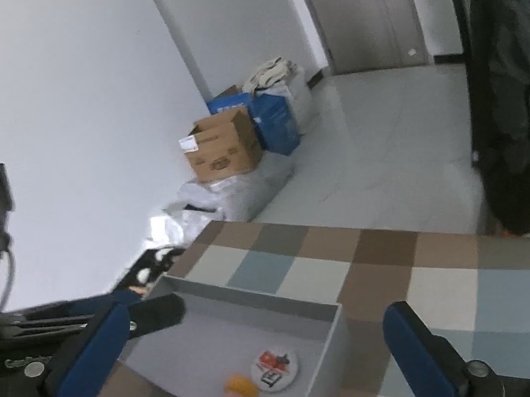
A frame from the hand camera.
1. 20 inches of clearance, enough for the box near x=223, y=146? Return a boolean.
True
